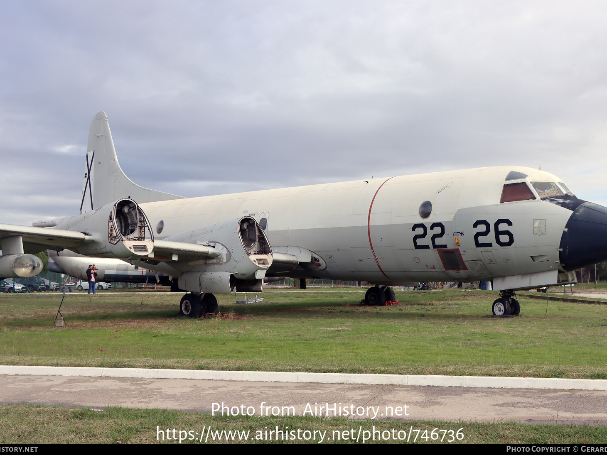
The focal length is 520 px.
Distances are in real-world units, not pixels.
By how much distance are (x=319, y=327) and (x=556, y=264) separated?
6514mm

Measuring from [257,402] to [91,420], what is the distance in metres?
1.69

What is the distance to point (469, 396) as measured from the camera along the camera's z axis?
19.1ft

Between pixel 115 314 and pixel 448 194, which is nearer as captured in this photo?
pixel 448 194

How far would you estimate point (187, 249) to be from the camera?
15176 mm

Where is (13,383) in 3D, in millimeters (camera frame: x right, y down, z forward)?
(-3740, 2018, 6723)

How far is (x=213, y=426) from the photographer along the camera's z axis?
15.6 feet

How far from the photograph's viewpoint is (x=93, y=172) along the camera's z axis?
25648 millimetres

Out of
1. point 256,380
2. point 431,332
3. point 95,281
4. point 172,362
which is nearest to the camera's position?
point 256,380

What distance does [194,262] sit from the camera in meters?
16.2

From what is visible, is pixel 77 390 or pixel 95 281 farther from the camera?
pixel 95 281

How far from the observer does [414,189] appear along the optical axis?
16052 mm

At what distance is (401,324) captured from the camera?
13765 mm

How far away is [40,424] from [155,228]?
693 inches

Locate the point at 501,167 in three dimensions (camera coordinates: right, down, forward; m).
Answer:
(5.90, -1.79, 15.34)

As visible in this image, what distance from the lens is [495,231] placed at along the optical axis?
14169 mm

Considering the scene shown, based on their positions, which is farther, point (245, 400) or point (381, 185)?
point (381, 185)

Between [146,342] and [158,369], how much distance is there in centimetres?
384

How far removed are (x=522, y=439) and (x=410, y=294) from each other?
26005 millimetres

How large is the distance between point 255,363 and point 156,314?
446 inches

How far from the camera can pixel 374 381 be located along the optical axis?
6653mm

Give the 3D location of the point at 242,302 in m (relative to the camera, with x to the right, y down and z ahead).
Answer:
(-2.86, 3.49, 24.26)

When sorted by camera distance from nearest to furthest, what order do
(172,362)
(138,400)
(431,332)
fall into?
(138,400) → (172,362) → (431,332)
